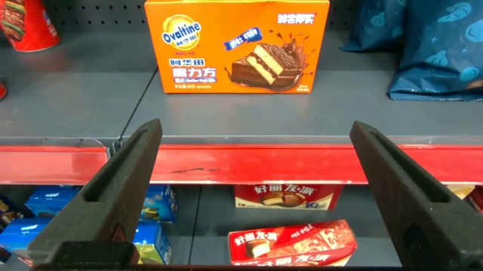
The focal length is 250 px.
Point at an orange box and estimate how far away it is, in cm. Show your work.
Location: (238, 45)
Edges: (153, 46), (320, 46)
Size in the image = 320 - 153 = 167 px
Real size ≈ 18.5 cm
Depth = focal length * real size / size in the image = 250 * 18.5 / 167 = 27.7 cm
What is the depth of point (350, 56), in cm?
38.1
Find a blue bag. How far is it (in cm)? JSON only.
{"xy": [437, 38], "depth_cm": 27.2}
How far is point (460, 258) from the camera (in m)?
0.06
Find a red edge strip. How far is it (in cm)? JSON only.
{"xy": [241, 163], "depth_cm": 24.6}
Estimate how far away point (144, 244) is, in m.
0.46
